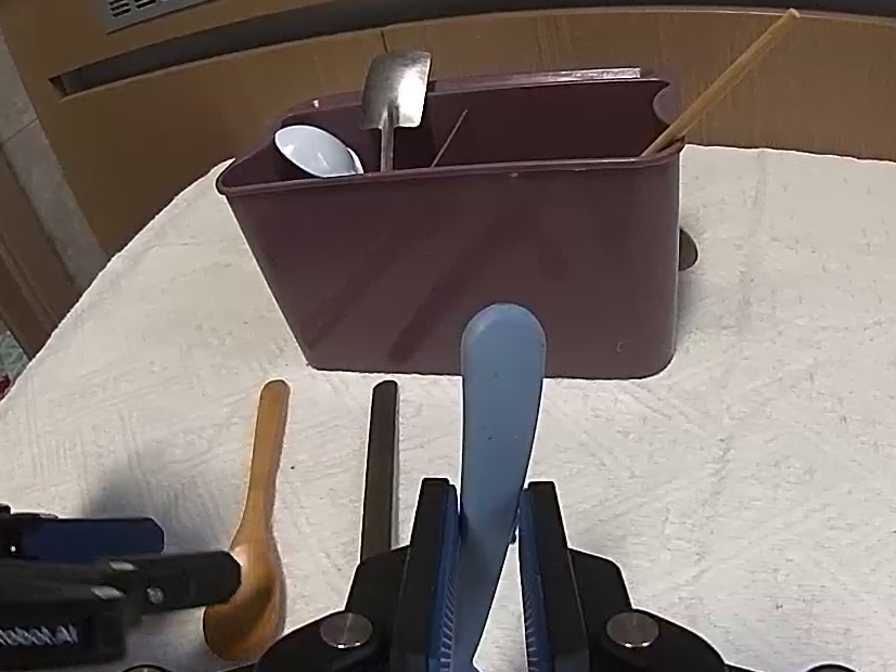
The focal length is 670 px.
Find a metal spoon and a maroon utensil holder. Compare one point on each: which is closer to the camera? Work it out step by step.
Metal spoon: at (396, 82), depth ≈ 29.5 cm
Maroon utensil holder: at (541, 210), depth ≈ 23.3 cm
Comparison: 23.3 < 29.5
Closer to the camera: maroon utensil holder
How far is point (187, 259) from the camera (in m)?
0.431
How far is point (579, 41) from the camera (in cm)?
41.4
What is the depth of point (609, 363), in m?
0.278
